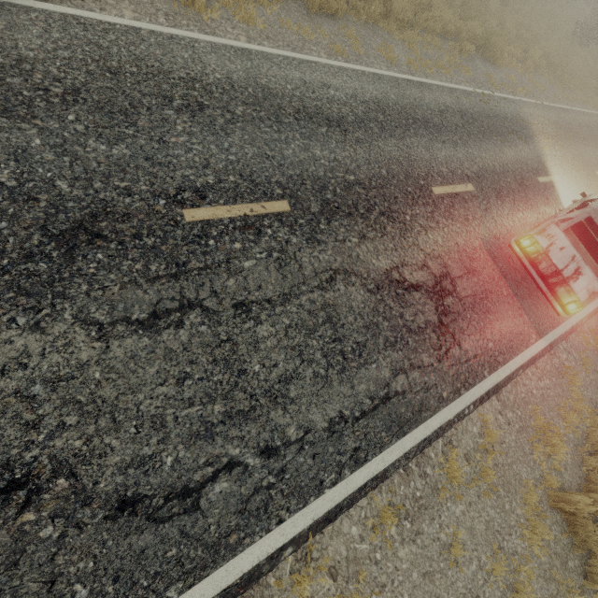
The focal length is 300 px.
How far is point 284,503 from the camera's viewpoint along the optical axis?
3059 millimetres

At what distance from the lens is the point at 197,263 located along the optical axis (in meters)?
3.51

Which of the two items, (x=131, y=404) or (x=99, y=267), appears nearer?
(x=131, y=404)

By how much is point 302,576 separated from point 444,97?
10657 mm

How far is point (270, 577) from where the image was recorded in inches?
114

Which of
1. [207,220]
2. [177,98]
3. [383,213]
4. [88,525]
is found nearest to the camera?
[88,525]

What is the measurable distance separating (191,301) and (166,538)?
2173 millimetres

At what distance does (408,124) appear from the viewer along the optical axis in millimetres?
6816

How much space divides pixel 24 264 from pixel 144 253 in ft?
3.33

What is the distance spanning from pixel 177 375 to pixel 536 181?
415 inches

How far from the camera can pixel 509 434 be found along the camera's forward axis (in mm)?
4914

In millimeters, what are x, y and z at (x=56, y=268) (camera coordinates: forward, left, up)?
(2906, 2357, 295)

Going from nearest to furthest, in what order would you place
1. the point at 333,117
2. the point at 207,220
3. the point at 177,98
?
1. the point at 207,220
2. the point at 177,98
3. the point at 333,117

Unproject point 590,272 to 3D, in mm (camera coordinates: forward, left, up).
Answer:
(5648, -5516, 503)

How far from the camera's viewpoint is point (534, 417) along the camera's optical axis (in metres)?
5.27

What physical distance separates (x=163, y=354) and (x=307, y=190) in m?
3.19

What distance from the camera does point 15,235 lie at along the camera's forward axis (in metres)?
2.86

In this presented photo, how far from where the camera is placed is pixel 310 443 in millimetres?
3361

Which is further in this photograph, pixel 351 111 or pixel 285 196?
pixel 351 111

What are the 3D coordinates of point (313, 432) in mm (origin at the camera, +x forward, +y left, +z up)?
(3414, -165, -1520)

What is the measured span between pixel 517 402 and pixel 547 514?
1639mm

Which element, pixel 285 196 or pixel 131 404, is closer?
pixel 131 404

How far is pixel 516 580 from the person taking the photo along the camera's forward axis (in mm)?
3992
